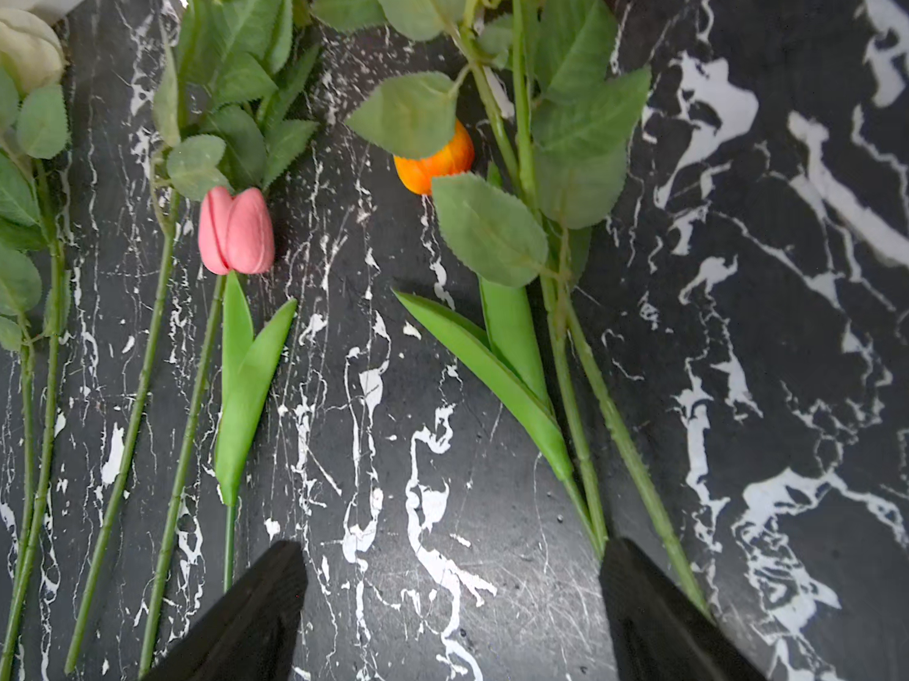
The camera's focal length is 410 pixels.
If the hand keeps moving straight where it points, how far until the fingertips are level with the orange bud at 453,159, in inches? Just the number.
5.0
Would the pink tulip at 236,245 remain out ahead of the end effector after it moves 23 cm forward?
no
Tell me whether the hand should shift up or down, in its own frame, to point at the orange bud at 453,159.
up
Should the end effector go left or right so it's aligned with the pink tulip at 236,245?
left
